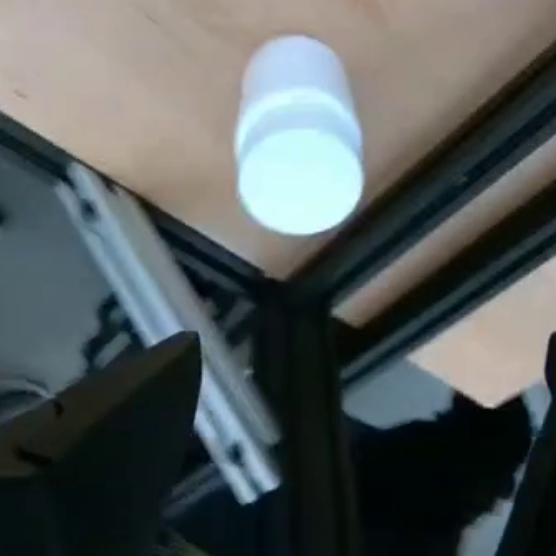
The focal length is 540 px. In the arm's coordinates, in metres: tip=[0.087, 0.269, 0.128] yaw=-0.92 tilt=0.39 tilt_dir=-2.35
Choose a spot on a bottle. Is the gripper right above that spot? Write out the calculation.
Bottle: at (298, 133)
Going straight down, the gripper lands at: (342, 167)
Gap right in the image ≈ -0.013 m
Gap up in the image ≈ 0.010 m
Image right, in the arm's axes = (cos(yaw), sin(yaw)) = (cos(-0.92), sin(-0.92)) = (0.606, -0.796)
Image up, in the arm's axes = (-sin(yaw), cos(yaw)) = (0.796, 0.606)
Move = gap right * image right + gap up * image up = -0.013 * (0.606, -0.796) + 0.010 * (0.796, 0.606) = (0.000, 0.016) m
Goal = tip + move = (0.087, 0.269) + (0.000, 0.016) = (0.087, 0.285) m
Distance to move = sqrt(0.000^2 + 0.016^2) = 0.016 m
Lined up (within 0.02 m)? 0.016 < 0.02, so yes
